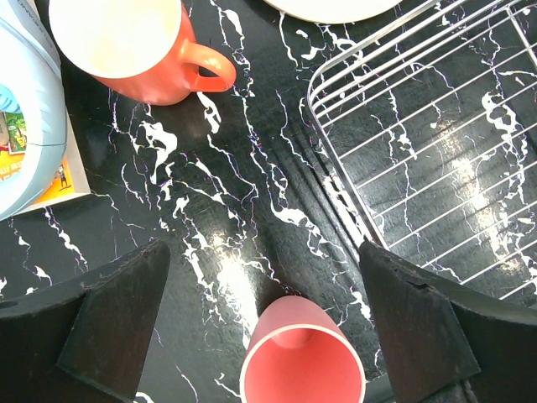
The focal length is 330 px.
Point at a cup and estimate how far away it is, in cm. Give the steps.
Location: (137, 45)
Edges: (63, 52), (217, 52)
Apparent size = 217 - 63 = 154 px
True size ≈ 9.5 cm
Depth = focal length * true size / apparent size = 330 * 9.5 / 154 = 20.4 cm
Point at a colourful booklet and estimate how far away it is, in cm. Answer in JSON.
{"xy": [70, 185], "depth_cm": 27.9}
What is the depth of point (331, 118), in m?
0.303
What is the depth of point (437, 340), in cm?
8.3
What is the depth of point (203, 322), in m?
0.306
